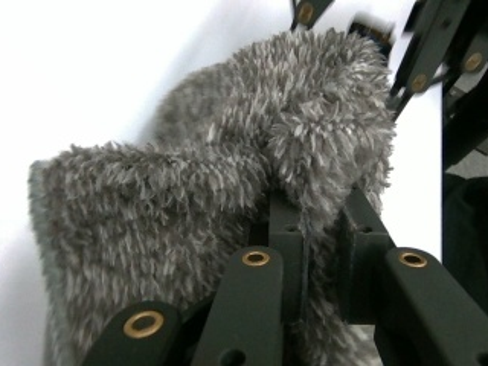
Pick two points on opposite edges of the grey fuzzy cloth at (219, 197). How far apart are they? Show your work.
Actual size ≈ 10.1 cm
Edge pixels: (31, 197), (377, 197)
Apparent size = 377 − 31 = 346 px
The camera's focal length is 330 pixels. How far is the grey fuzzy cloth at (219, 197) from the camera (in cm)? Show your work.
Distance from the camera = focal length × actual size ÷ apparent size = 330 × 10.1 ÷ 346 = 9.6 cm
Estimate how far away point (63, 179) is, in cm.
9.2
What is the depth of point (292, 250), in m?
0.080
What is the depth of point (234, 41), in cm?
23.1
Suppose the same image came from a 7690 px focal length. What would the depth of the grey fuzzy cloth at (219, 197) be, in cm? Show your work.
Distance from the camera = focal length × actual size ÷ apparent size = 7690 × 10.1 ÷ 346 = 224.5 cm
